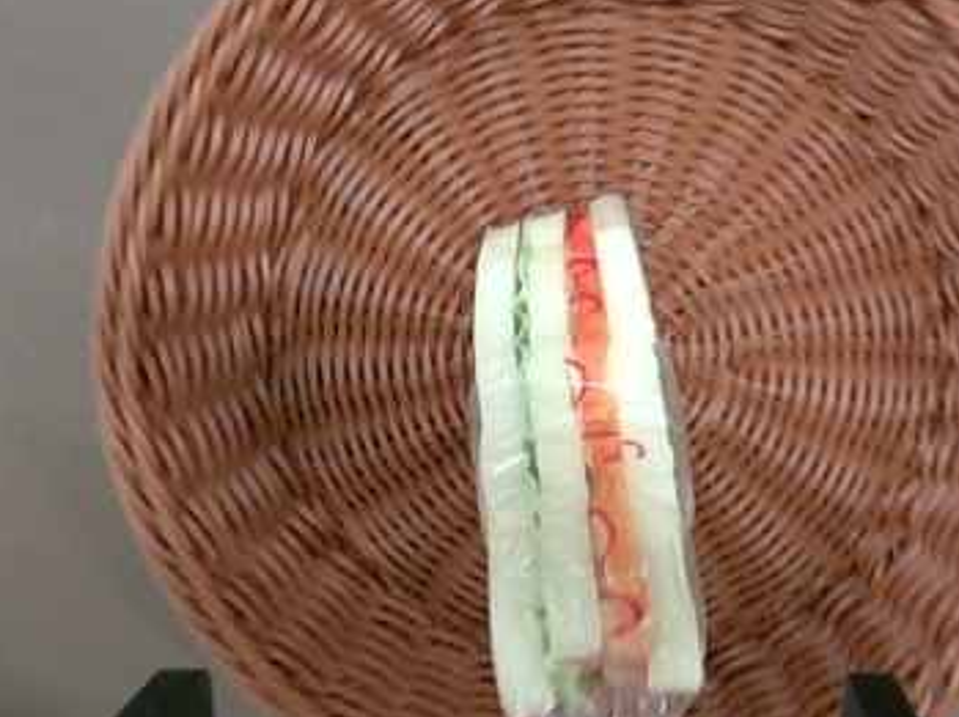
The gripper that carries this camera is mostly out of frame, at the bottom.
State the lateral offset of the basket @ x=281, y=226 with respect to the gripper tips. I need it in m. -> About 0.094 meters left.
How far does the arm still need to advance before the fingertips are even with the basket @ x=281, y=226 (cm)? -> 19.2 centimeters ahead.
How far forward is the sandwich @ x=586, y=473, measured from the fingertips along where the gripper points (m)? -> 0.106 meters or so.
